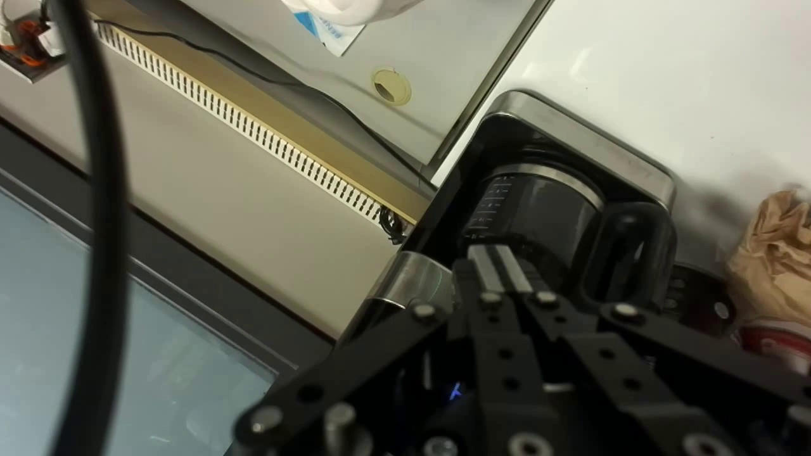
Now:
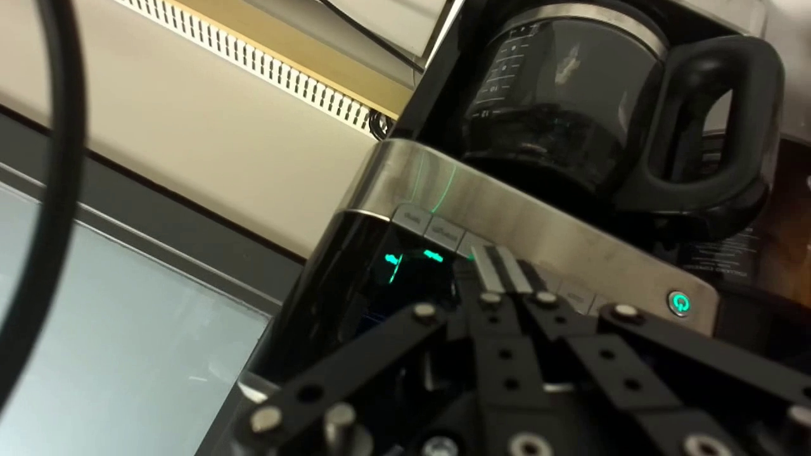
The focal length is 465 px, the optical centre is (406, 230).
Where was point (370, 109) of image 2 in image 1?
[381, 205]
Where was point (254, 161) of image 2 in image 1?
[276, 236]
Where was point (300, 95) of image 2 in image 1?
[318, 183]
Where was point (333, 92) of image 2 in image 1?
[350, 187]
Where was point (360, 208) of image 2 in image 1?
[384, 297]
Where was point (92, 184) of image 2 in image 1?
[137, 240]
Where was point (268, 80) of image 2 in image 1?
[293, 167]
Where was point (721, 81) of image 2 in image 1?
[638, 231]
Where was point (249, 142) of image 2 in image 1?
[274, 220]
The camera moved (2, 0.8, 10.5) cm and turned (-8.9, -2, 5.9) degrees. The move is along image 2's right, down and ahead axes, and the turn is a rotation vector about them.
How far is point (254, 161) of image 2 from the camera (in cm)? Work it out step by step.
Match in image 1: (276, 236)
Lens distortion: small
Without the rotation = (276, 236) rotated by (8.9, 2, -5.9) degrees = (290, 176)
Shift in x = 290 - 254 = 36 px
Pixels from centre = 290 - 406 = -116 px
Depth = (focal length * move right - pixels from centre * move ahead) / shift = (465 * 2 - (-116) * 10.5) / 36 = (930 - (-1218)) / 36 = 2148 / 36 = 59.7 cm
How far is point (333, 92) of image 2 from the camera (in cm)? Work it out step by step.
Match in image 1: (350, 187)
Lens distortion: small
Without the rotation = (350, 187) rotated by (8.9, 2, -5.9) degrees = (357, 118)
Shift in y = 118 - 92 = 26 px
Pixels from centre = 118 - 230 = -112 px
Depth = (focal length * move down - pixels from centre * move ahead) / shift = (465 * 0.8 - (-112) * 10.5) / 26 = (372 - (-1176)) / 26 = 1548 / 26 = 59.5 cm
